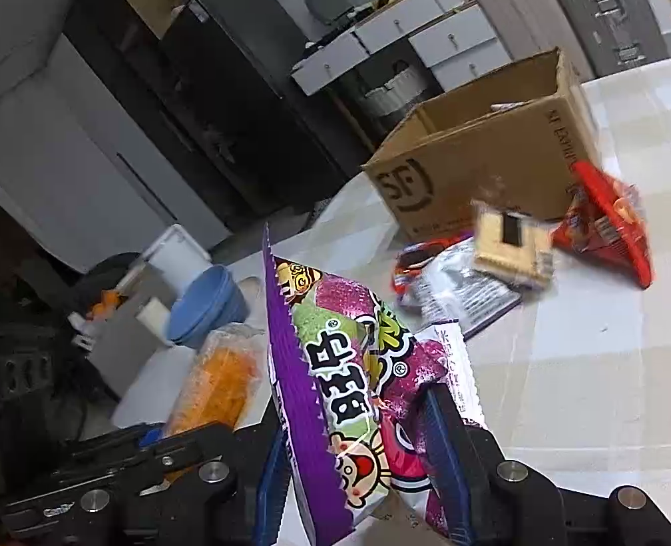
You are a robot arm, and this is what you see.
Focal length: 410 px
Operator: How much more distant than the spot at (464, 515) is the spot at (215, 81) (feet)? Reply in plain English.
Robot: Roughly 6.8 ft farther from the camera.
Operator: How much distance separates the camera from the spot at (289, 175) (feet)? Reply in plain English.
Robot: That's 8.1 ft.
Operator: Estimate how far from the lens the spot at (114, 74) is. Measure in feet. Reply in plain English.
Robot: Approximately 8.0 ft.
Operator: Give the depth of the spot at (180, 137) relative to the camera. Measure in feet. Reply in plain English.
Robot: Somewhere near 8.8 ft.
